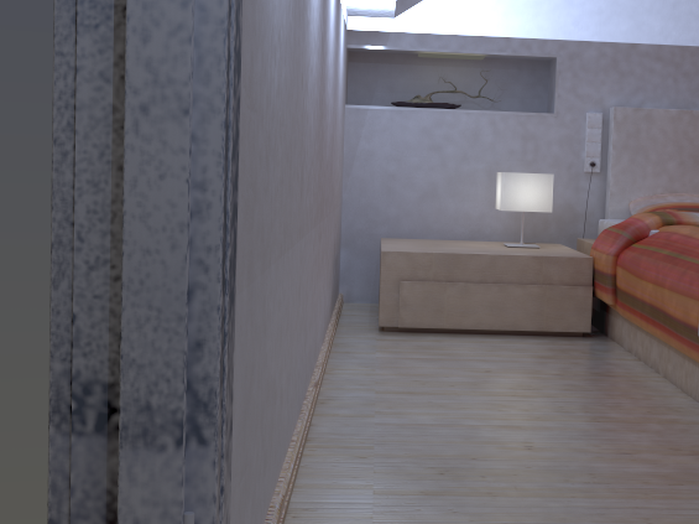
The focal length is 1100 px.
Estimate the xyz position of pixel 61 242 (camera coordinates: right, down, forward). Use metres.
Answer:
(-0.32, -0.02, 1.26)

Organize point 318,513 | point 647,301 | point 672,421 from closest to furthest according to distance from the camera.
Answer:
1. point 318,513
2. point 672,421
3. point 647,301

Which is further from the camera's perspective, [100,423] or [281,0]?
[281,0]

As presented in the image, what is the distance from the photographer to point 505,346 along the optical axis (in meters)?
4.12

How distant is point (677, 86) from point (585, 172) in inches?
24.3

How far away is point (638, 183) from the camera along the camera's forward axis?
517 centimetres

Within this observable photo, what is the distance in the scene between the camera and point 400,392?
3.22 meters

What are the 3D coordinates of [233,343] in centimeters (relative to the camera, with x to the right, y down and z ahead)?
(-14, 10, 132)

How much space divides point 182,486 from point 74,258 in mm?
279

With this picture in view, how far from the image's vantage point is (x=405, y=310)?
439cm

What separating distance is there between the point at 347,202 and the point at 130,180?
411cm

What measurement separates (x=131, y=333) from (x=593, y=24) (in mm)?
4404

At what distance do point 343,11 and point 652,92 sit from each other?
162 cm

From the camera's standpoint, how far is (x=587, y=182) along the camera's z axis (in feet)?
17.3

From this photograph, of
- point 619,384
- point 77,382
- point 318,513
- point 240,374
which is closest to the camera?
point 77,382

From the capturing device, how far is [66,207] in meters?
1.25

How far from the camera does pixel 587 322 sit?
4.38 metres

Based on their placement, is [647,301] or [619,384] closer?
[619,384]

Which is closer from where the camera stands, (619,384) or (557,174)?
(619,384)

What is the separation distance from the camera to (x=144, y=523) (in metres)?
1.24

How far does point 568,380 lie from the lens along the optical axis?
11.3 feet

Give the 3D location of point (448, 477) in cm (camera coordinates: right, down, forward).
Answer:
(21, 46, 233)

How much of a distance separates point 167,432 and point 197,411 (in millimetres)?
39
